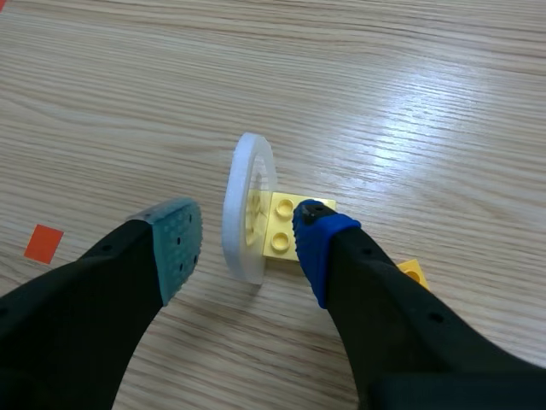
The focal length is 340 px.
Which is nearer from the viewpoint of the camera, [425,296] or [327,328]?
[425,296]

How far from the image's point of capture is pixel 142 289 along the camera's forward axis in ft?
0.297

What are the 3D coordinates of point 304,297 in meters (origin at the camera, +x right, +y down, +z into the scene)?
(0.014, 0.050, 0.177)

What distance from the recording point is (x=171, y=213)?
4.08 inches

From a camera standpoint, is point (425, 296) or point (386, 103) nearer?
point (425, 296)

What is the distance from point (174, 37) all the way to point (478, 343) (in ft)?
0.780

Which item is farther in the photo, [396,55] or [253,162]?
[396,55]

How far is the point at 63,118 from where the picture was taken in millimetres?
217

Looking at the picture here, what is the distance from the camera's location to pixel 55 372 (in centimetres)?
6.1

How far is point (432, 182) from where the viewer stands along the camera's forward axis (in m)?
0.183

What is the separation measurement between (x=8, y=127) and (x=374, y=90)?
240 mm

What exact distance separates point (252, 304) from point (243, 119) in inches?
4.26

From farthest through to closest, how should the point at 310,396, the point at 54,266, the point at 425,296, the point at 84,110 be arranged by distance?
the point at 84,110
the point at 54,266
the point at 310,396
the point at 425,296

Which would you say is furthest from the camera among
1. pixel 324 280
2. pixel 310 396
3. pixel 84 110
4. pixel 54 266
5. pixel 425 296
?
pixel 84 110

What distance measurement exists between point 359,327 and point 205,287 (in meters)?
0.118

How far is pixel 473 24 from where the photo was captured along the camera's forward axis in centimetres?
20.1

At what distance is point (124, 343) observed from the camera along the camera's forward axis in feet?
0.277

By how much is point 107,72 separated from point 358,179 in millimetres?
179

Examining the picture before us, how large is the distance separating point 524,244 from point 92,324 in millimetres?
195

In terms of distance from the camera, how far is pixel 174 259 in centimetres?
10.7

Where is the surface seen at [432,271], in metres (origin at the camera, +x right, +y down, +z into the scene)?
(0.080, 0.035, 0.173)

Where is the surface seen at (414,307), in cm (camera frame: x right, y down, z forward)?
(2.6, 2.0, 6.4)

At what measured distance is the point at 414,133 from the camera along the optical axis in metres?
0.190
